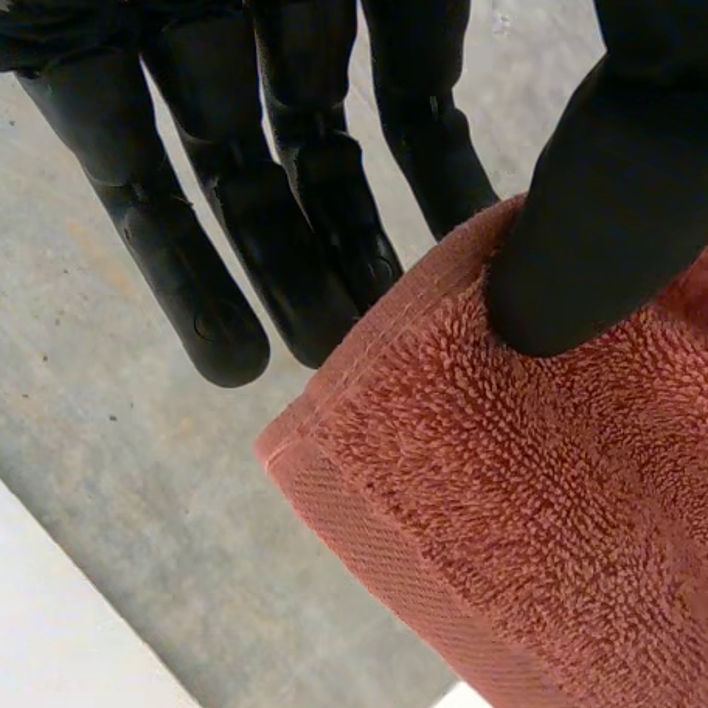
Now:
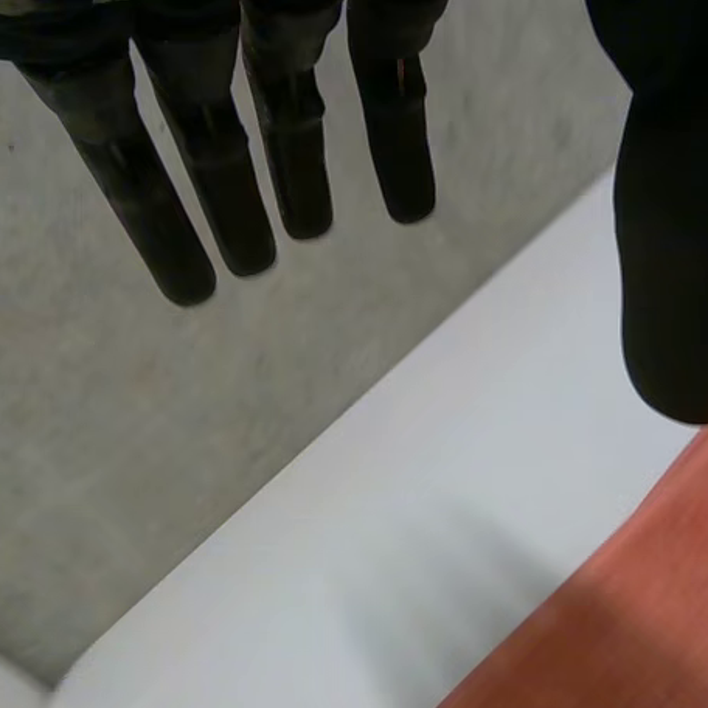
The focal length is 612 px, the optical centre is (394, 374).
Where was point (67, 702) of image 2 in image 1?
out of view
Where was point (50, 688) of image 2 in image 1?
out of view
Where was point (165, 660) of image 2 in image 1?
out of view
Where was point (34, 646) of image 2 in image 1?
out of view
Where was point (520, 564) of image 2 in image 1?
out of view
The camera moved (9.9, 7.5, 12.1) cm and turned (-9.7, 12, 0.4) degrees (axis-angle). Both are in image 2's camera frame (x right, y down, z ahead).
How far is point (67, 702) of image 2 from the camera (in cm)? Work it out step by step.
Match in image 1: out of view, so can't triangulate
Depth by eye ≈ 52.2 cm
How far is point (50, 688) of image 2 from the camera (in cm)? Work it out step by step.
Match in image 1: out of view, so can't triangulate
Depth by eye ≈ 56.5 cm
